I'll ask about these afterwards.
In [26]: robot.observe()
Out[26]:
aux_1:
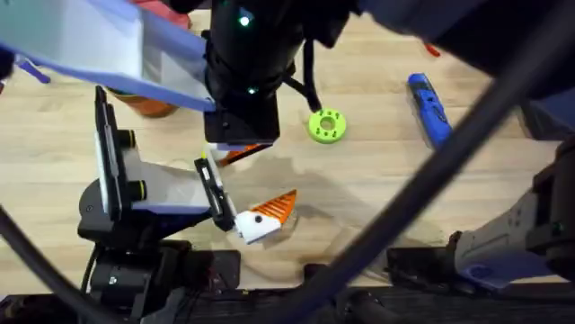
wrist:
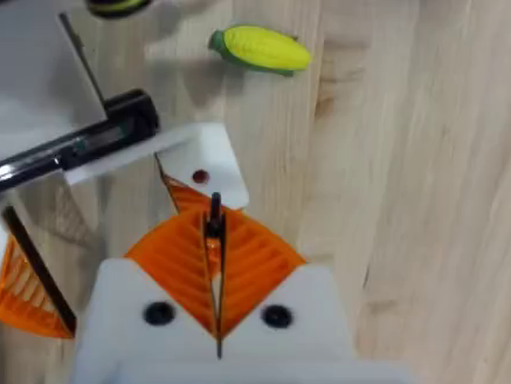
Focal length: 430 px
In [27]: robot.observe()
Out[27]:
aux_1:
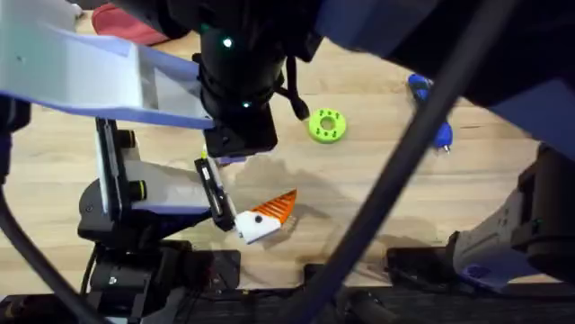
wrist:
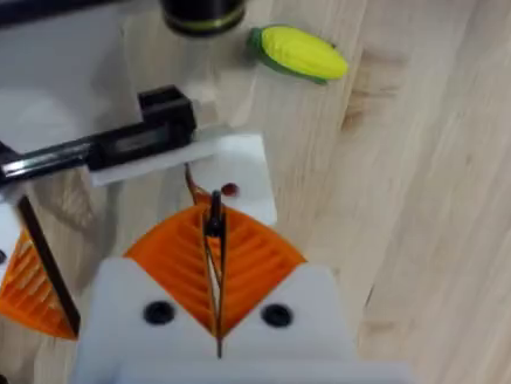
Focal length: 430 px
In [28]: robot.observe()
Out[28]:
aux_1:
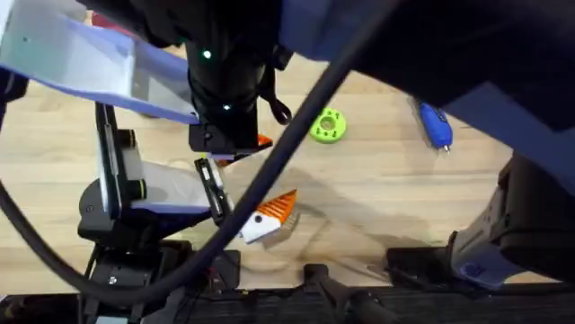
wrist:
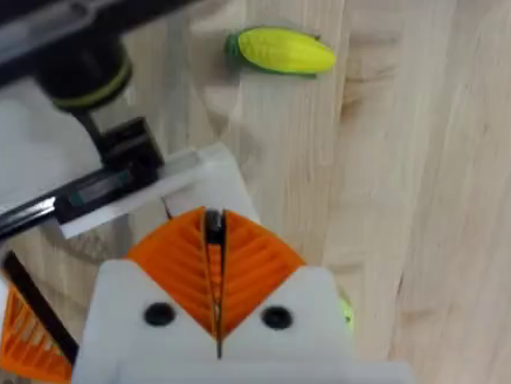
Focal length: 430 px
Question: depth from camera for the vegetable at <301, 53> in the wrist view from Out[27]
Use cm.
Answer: roughly 34.6 cm

